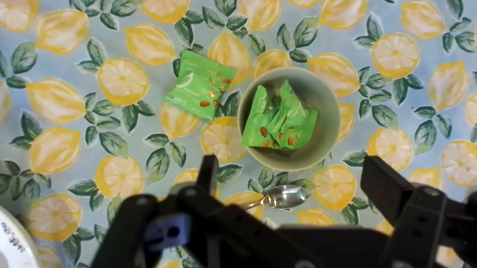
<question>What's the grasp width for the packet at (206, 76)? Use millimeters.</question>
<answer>about 71 millimeters</answer>
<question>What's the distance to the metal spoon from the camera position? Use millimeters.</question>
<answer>about 431 millimeters</answer>
